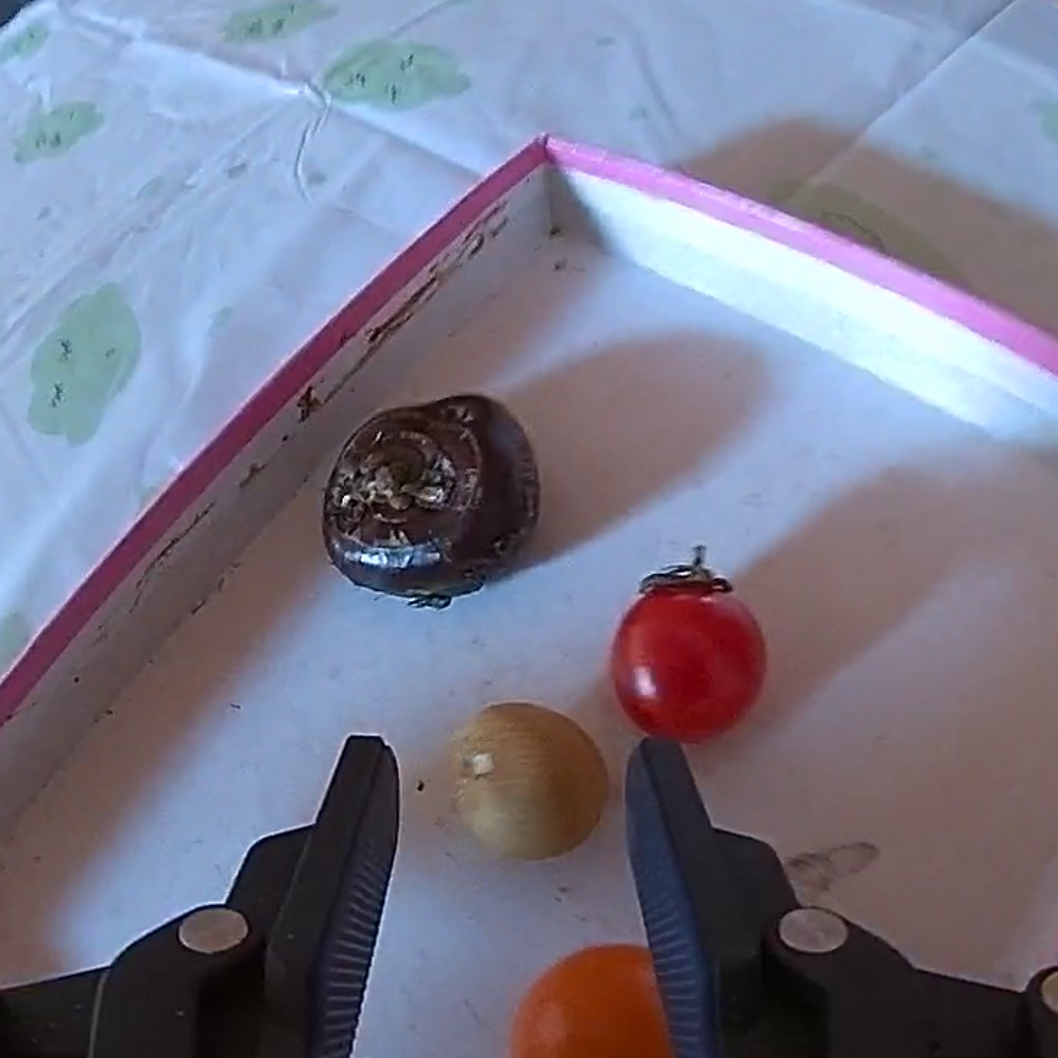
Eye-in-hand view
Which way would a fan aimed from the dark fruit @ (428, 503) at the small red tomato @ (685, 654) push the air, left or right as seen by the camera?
right
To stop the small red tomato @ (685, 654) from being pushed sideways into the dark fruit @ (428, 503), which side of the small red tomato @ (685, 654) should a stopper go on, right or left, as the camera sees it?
left
